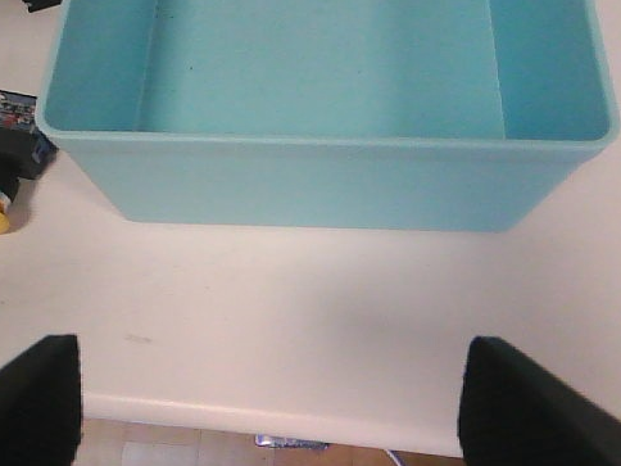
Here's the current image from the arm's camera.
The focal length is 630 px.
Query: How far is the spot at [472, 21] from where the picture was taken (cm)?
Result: 40.0
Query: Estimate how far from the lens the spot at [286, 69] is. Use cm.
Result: 38.6
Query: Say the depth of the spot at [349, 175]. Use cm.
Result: 28.1
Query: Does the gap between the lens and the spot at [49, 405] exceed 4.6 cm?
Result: yes
